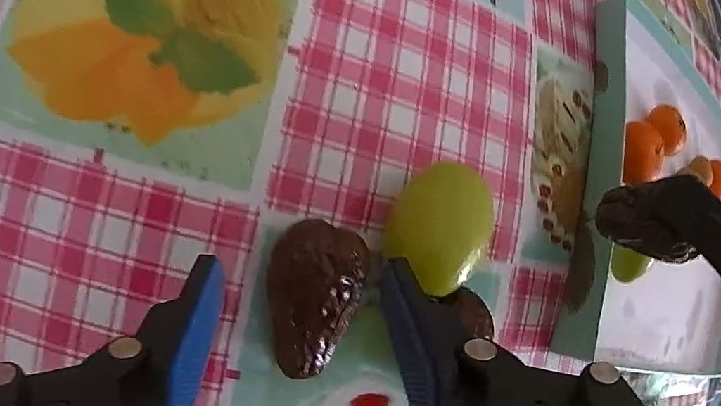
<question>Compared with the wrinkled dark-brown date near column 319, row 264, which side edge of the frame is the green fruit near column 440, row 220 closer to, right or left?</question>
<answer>right</answer>
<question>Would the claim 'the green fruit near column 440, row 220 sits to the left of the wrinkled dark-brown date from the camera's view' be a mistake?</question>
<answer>yes</answer>
